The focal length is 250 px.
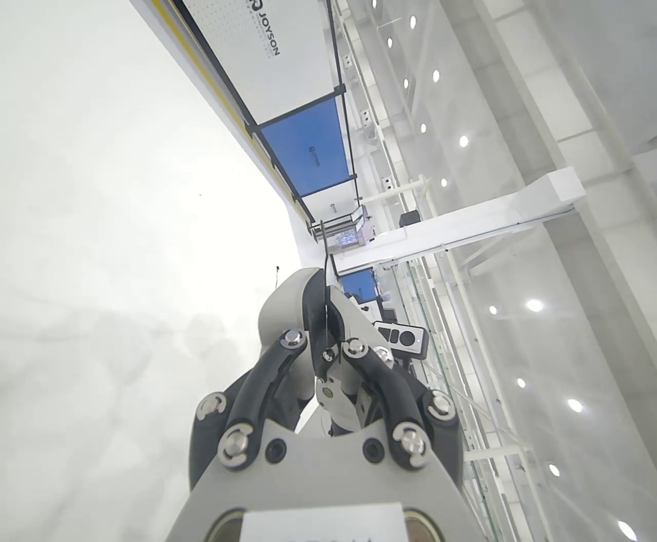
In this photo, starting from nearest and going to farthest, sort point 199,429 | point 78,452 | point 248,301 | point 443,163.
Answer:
point 199,429 → point 78,452 → point 248,301 → point 443,163

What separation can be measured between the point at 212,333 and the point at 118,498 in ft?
0.498

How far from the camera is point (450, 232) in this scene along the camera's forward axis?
123.23 inches

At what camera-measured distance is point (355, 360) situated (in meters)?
0.088

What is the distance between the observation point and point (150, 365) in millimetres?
185

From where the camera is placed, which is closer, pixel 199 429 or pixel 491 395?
pixel 199 429

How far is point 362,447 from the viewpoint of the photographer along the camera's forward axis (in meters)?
0.063

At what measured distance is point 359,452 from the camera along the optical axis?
0.204ft

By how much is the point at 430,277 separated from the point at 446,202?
166.1 centimetres

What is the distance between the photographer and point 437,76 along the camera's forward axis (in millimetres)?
3603

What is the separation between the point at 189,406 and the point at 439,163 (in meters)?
5.125

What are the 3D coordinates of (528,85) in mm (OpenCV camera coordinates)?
(2059, -2020, 2224)

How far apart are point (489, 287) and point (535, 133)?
7.538 feet

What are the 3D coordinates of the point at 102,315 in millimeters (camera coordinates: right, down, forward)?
(-156, 21, 161)

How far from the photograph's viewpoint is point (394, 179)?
479.7 cm

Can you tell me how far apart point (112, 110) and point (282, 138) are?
2632mm

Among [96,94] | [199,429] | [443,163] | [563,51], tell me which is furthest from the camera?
[443,163]

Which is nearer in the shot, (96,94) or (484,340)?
(96,94)

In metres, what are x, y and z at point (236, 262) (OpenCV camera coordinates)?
(-0.136, -0.036, 0.367)

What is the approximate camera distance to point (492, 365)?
4.228 m

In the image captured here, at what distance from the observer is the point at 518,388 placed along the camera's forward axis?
3704 millimetres

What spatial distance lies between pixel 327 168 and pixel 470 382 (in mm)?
4916

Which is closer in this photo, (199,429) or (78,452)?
(199,429)
